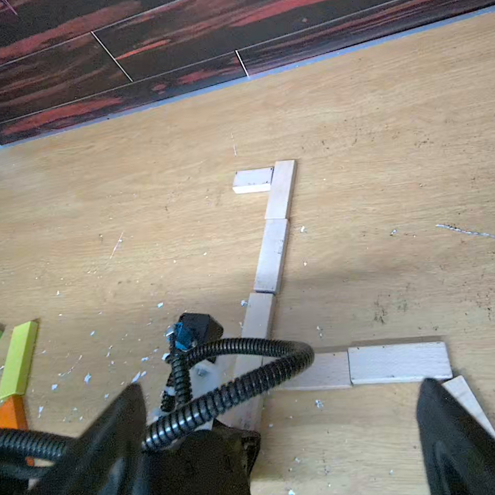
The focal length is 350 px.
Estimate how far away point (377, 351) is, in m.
0.335
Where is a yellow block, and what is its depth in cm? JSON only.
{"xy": [24, 334], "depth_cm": 49.1}
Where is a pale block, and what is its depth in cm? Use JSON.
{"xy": [418, 360], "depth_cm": 32.0}
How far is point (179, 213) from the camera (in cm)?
53.0
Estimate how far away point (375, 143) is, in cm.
47.9
